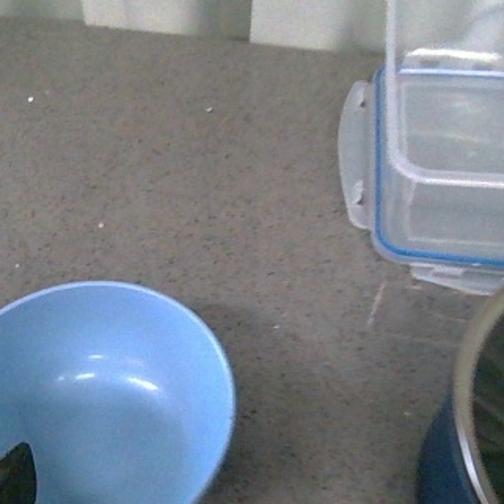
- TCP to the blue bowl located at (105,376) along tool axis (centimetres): 19.3
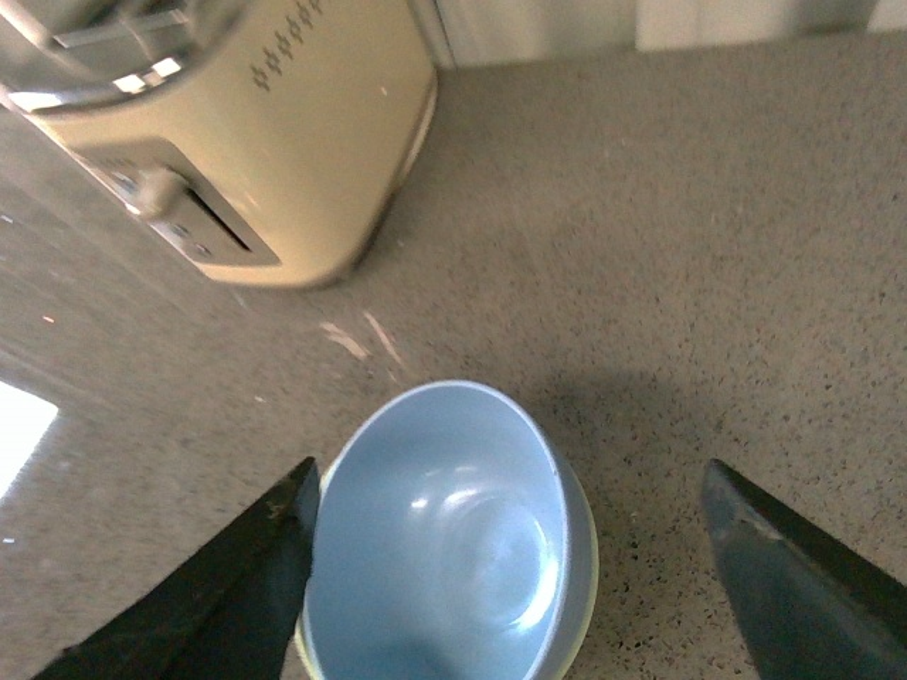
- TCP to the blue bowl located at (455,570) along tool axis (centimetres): 11.0
